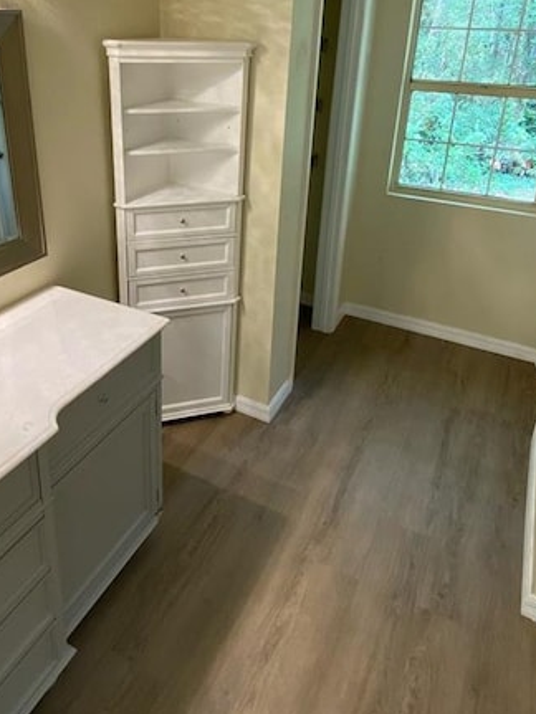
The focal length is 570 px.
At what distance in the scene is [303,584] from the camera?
215 centimetres

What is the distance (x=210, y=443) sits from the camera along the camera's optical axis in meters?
2.65

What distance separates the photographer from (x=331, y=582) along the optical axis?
7.11 ft

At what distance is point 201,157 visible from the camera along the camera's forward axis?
227cm

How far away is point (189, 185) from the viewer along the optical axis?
2.33 metres

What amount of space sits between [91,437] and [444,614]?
1.28 metres

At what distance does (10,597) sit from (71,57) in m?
1.58

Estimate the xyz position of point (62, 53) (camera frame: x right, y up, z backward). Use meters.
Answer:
(-0.67, 0.99, -1.66)

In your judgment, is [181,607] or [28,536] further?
[181,607]

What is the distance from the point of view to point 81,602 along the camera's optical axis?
1887 millimetres

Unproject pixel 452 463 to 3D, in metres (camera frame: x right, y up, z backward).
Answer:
(0.78, -0.41, -2.70)

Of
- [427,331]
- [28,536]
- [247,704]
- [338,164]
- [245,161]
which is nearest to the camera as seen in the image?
[28,536]

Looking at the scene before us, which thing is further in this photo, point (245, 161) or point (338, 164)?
point (338, 164)

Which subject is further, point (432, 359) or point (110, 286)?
point (432, 359)

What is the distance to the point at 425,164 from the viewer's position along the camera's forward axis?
3.13 m

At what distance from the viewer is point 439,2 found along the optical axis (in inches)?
106

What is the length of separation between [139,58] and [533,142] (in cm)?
208

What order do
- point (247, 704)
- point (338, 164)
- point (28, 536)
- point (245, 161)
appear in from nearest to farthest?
point (28, 536) < point (247, 704) < point (245, 161) < point (338, 164)

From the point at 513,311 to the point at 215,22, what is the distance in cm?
225

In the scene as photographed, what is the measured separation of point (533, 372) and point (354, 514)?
4.97 feet

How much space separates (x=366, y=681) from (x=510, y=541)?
81 centimetres

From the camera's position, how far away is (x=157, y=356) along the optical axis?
190 cm

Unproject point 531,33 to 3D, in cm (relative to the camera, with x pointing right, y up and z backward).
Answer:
(128, 158, -263)
